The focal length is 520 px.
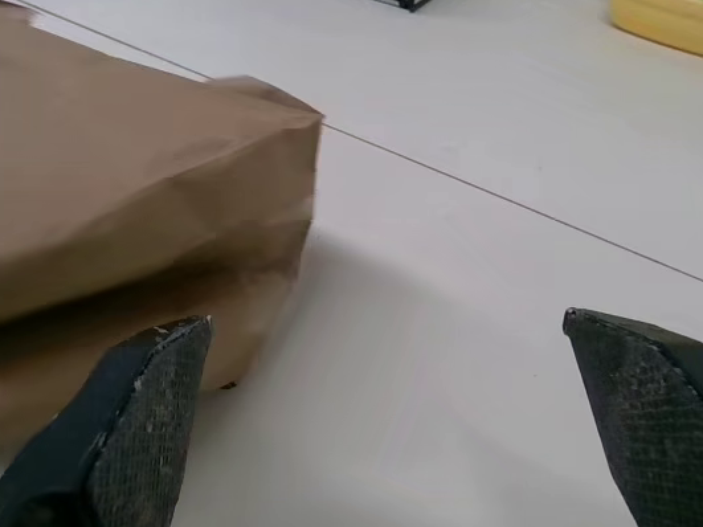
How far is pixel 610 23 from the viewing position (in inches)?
19.39

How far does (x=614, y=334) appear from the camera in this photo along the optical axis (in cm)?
8.8

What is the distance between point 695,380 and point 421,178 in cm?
22.9

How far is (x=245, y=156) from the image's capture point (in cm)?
12.4

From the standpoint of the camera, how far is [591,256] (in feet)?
0.836

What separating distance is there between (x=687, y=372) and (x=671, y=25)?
1.581 ft

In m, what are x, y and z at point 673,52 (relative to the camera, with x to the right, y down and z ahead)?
(0.274, -0.180, 0.454)

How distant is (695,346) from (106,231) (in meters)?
0.106

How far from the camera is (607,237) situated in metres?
0.267

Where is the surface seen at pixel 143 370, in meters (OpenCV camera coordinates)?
(-0.029, 0.015, 0.071)

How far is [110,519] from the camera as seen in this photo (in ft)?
0.194

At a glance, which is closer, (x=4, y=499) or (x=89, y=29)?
(x=4, y=499)

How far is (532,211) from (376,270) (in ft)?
0.330

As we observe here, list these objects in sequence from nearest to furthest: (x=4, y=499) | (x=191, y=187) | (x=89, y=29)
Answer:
(x=4, y=499) < (x=191, y=187) < (x=89, y=29)

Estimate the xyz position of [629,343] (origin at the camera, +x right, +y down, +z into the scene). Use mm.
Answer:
(45, 13, 84)

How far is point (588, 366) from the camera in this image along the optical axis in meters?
0.097

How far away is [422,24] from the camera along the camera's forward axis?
0.453 m

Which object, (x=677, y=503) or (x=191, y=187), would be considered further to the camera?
(x=191, y=187)

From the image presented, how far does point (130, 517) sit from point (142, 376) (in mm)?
18

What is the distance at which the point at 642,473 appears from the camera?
78 millimetres

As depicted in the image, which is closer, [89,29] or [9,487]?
[9,487]

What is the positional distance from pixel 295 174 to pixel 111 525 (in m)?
0.105

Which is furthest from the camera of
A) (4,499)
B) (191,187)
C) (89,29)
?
(89,29)
